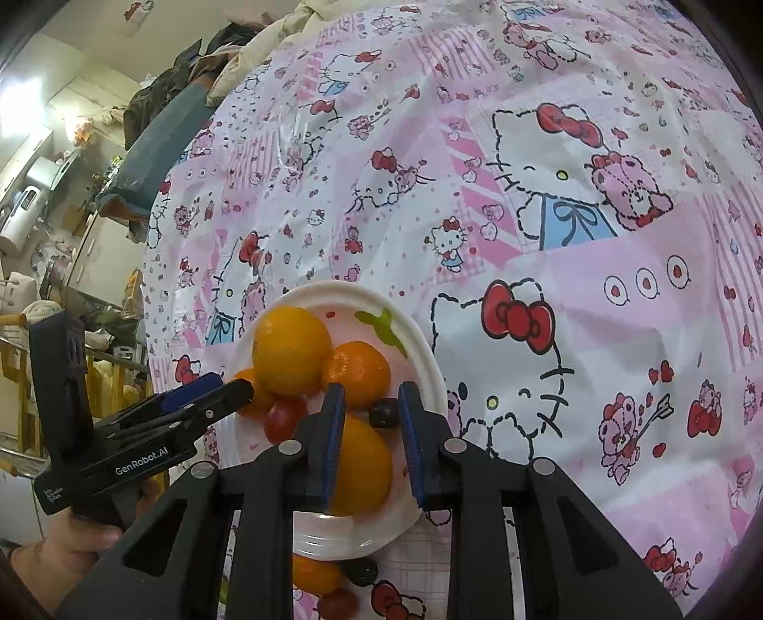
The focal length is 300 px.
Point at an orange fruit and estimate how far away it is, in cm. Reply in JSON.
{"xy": [292, 343], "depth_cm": 18.0}
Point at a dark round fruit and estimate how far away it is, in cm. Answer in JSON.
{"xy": [382, 414], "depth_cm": 16.3}
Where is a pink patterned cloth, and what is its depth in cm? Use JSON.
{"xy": [554, 164], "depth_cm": 14.9}
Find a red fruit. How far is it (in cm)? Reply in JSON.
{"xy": [287, 412], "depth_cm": 19.6}
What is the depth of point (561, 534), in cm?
3.8
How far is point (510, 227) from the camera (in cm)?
15.9
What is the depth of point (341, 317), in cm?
21.1
